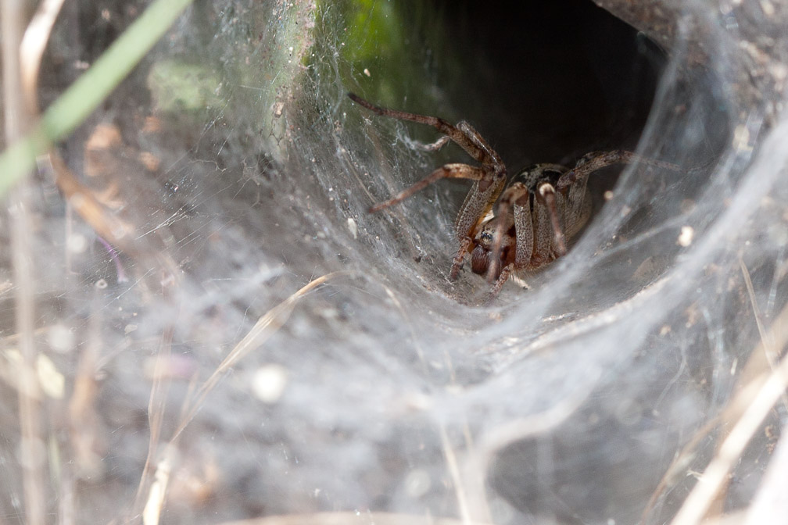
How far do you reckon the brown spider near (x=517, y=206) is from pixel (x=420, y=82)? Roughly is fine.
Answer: 24 mm
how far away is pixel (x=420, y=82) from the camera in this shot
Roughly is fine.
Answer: 85 mm
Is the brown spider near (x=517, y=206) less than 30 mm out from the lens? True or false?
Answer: false
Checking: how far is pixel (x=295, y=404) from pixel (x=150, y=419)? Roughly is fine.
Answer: 13 mm
